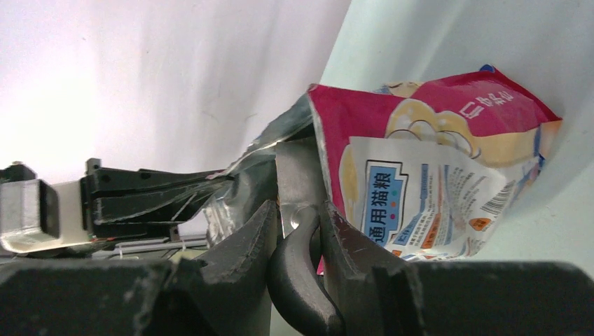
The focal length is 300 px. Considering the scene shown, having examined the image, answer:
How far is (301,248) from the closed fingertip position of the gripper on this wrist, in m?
0.047

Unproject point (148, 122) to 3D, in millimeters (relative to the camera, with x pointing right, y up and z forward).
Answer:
(-321, 98, 636)

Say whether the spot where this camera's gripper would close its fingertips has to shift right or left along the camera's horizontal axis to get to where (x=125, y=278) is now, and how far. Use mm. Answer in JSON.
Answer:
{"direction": "left", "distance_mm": 19}

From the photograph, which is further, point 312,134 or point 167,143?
point 167,143

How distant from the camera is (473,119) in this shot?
0.885 ft

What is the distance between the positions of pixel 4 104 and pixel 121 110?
17.3 cm

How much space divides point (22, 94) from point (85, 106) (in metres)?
0.088

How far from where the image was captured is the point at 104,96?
571 millimetres

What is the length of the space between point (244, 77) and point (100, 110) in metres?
0.294

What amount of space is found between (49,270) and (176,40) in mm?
620

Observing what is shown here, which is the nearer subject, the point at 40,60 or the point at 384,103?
the point at 384,103

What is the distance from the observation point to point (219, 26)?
0.578 metres

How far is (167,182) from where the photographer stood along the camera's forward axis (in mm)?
295

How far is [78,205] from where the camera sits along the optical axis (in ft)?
0.865

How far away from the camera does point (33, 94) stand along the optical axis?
52.0cm

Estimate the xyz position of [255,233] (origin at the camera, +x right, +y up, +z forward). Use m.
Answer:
(-0.014, -0.021, 0.098)

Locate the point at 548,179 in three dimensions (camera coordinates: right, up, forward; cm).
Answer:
(26.9, -1.2, 32.1)

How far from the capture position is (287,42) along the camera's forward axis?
65.4 centimetres

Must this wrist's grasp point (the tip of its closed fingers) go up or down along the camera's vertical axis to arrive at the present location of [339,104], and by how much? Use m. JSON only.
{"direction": "up", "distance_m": 0.057}

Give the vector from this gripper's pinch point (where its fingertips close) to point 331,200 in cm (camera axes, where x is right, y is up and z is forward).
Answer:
(1.8, 0.0, 1.5)

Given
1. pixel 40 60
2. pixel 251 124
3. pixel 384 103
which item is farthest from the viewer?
pixel 251 124

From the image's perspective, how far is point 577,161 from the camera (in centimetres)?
30.2

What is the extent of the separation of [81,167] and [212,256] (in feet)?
2.335

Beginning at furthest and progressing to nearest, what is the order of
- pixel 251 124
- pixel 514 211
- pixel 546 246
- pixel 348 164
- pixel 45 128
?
pixel 251 124 > pixel 45 128 > pixel 514 211 > pixel 546 246 > pixel 348 164

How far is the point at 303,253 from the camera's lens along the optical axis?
0.101 meters

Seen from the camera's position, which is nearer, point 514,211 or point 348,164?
point 348,164

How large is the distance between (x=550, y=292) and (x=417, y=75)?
0.491 metres
